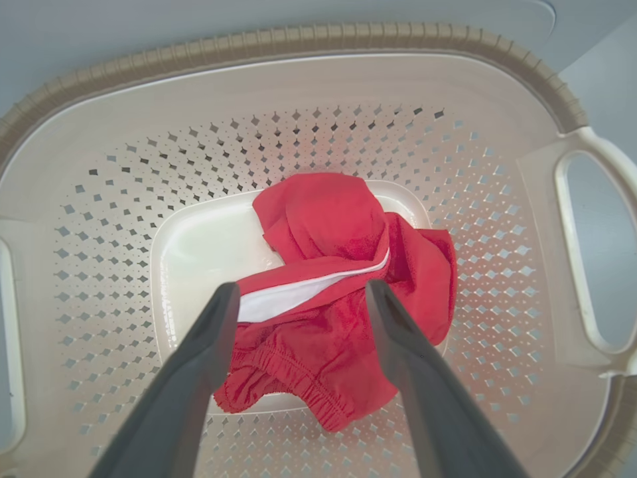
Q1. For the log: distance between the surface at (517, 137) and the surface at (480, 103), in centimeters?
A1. 2.4 cm

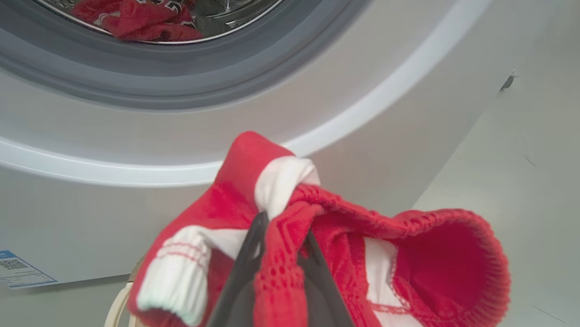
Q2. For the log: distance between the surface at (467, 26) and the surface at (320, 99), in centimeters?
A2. 11.9 cm

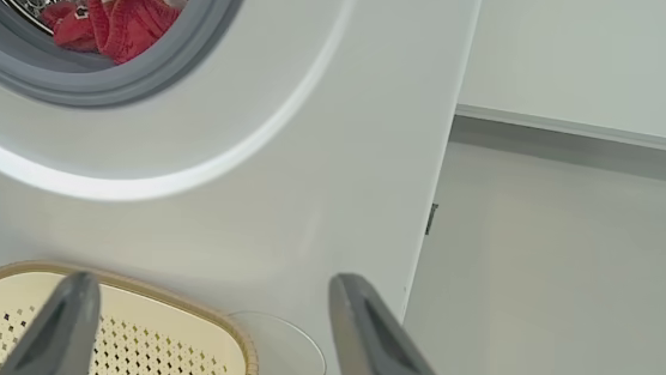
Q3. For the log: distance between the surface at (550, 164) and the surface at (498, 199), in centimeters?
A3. 16.5 cm

